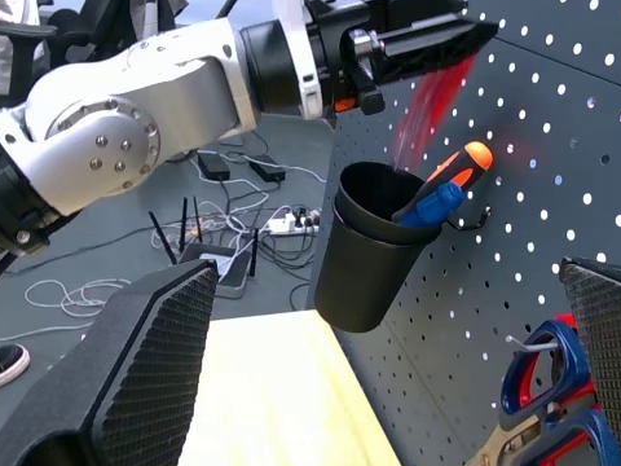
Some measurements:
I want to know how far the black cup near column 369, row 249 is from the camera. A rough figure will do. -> That's 33 cm.
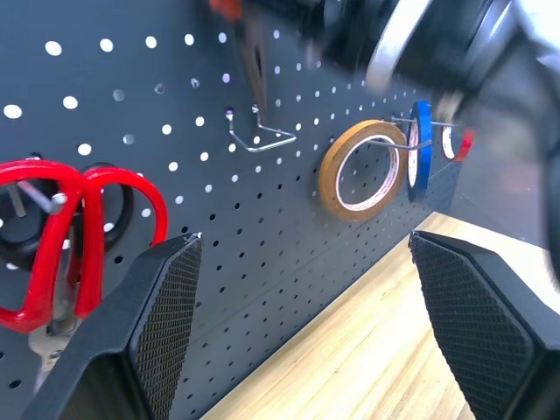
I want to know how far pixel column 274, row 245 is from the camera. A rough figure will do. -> That's 32 cm.
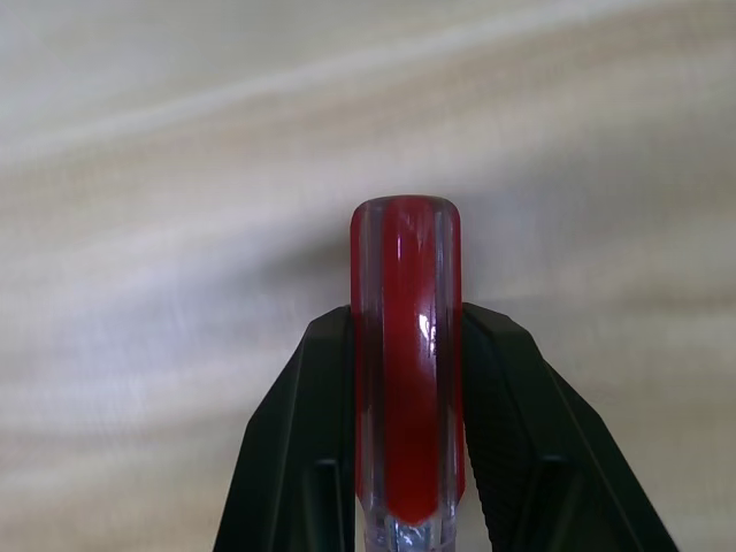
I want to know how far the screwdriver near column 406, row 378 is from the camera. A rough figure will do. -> That's 9 cm.
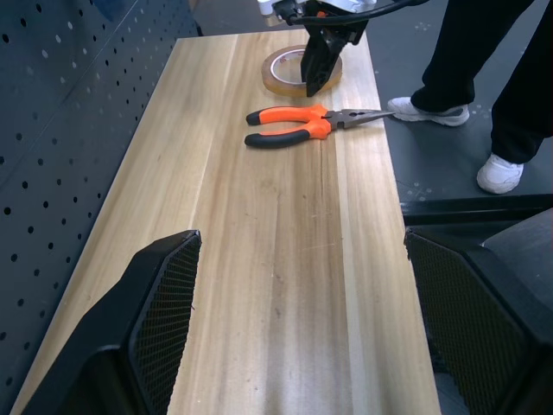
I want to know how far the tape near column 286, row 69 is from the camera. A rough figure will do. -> That's 46 cm.
